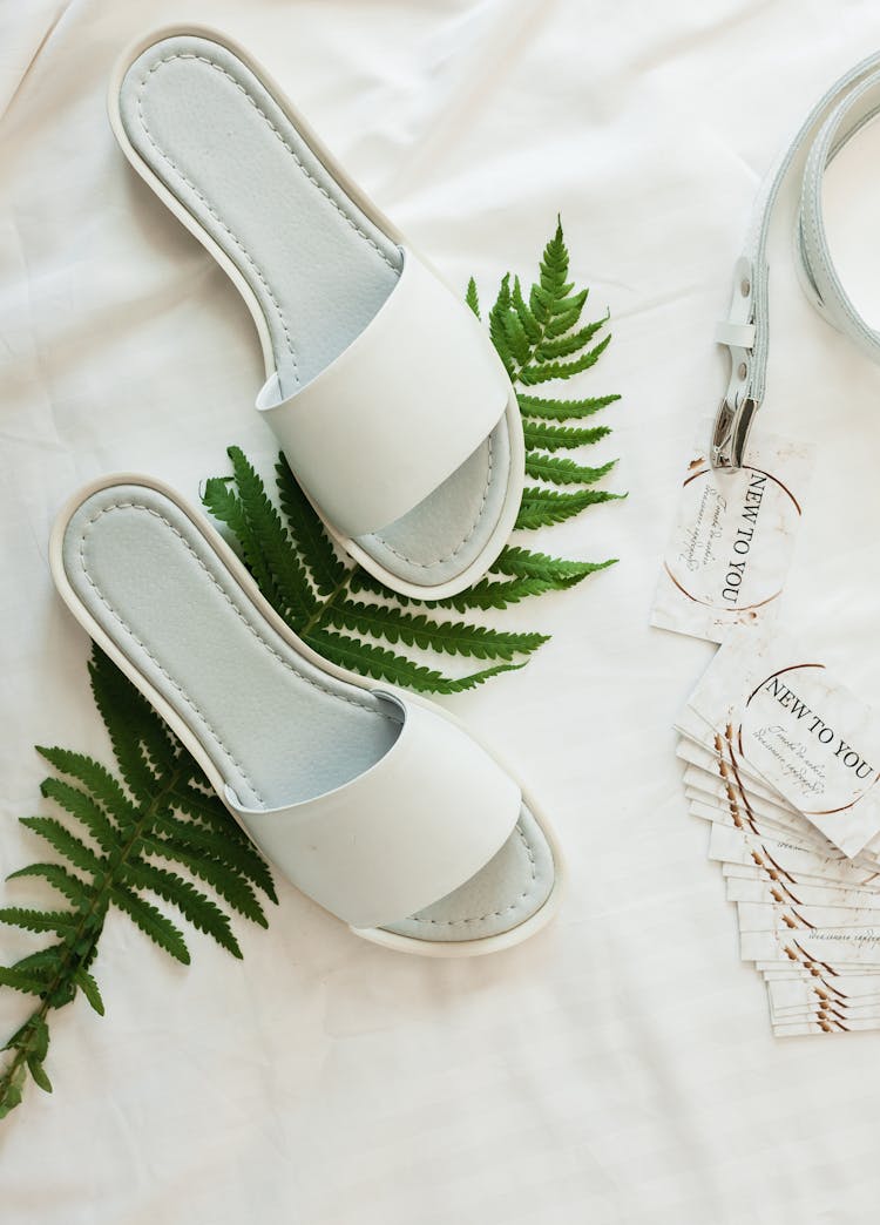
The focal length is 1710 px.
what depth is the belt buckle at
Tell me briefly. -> The depth of the belt buckle is 682 millimeters.
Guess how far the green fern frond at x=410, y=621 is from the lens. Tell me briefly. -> The range from the camera to the green fern frond at x=410, y=621 is 673 millimeters.
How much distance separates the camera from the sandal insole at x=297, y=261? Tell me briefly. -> Relative to the camera, the sandal insole at x=297, y=261 sits at a depth of 683 millimeters.
